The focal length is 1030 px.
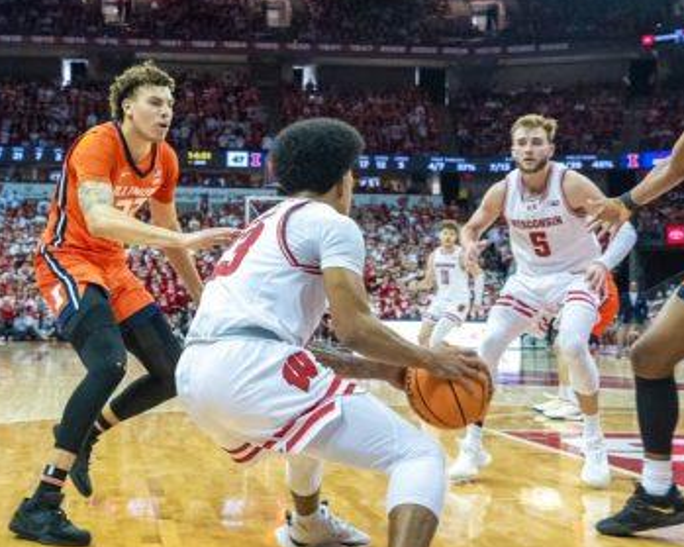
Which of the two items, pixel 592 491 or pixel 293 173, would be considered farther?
pixel 592 491

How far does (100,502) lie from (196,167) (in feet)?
97.5

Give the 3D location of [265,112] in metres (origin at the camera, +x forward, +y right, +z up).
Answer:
(36.53, -2.64, 5.63)

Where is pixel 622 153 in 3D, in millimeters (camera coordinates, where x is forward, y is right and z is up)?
(34541, 9584, 4102)

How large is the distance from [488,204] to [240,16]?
32.5 meters

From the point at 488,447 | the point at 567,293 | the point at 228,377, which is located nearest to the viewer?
the point at 228,377

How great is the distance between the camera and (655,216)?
110 feet

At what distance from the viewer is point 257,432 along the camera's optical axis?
10.5ft

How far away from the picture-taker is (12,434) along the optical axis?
8176mm

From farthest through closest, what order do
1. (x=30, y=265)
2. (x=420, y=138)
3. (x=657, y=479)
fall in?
(x=420, y=138) → (x=30, y=265) → (x=657, y=479)

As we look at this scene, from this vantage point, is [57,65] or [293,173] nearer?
[293,173]

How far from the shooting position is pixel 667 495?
4.44 meters

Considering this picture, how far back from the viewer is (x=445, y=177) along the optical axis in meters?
37.4

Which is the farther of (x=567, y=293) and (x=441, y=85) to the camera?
(x=441, y=85)

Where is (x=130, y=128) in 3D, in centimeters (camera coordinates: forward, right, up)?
(490, -98, 67)

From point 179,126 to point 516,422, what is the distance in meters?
27.3

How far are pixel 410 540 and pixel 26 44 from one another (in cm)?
3611

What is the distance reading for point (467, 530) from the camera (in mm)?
4663

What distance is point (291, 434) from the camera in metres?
3.13

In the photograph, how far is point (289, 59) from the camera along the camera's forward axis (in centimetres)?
3812

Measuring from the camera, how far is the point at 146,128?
4.88 meters

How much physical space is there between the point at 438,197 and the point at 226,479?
3041 centimetres

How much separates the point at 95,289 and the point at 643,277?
108 ft
